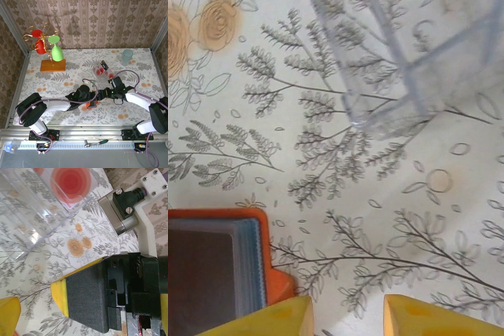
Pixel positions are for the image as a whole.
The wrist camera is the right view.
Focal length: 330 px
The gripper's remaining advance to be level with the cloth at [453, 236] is 0.034 m.
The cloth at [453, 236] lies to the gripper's right.
